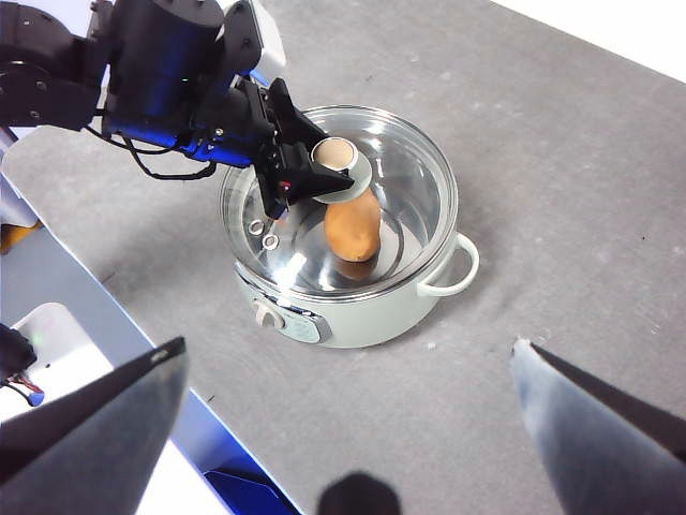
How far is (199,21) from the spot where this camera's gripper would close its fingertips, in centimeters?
26.0

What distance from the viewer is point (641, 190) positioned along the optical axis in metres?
0.628

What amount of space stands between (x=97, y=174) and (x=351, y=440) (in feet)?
1.757

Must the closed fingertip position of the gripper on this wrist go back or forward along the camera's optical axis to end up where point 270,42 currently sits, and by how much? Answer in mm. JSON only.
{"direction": "forward", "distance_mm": 210}

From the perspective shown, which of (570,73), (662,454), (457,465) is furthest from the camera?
(570,73)

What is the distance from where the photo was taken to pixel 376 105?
749 millimetres

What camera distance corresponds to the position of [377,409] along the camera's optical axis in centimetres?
51.7

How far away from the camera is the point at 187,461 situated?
503 mm

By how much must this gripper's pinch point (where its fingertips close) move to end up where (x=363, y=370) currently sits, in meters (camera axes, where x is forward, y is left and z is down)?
(0.407, -0.014, 0.102)

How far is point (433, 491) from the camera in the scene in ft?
1.552

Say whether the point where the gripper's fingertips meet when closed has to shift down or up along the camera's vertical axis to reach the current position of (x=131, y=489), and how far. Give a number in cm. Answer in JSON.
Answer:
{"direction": "down", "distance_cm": 2.3}

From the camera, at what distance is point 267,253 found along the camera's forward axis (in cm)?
52.3

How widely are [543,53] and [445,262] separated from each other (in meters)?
0.504

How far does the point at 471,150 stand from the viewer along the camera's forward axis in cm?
68.7

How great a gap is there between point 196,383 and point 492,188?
1.463 ft

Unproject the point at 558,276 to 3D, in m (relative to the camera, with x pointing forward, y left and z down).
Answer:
(0.577, -0.247, 0.024)

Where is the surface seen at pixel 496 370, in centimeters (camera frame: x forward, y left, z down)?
(52.8, -15.8, 12.5)

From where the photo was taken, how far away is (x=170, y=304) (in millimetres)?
600

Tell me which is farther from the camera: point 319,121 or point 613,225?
point 613,225

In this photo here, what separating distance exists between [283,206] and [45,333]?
1.255 feet

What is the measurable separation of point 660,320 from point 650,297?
0.092 ft

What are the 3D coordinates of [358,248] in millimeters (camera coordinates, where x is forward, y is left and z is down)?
(518, -8, -8)

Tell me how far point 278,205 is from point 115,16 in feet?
0.588

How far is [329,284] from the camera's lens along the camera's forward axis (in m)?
0.550

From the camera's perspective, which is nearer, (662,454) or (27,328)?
(662,454)

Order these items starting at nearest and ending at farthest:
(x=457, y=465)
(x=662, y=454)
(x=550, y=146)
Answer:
(x=662, y=454) < (x=457, y=465) < (x=550, y=146)
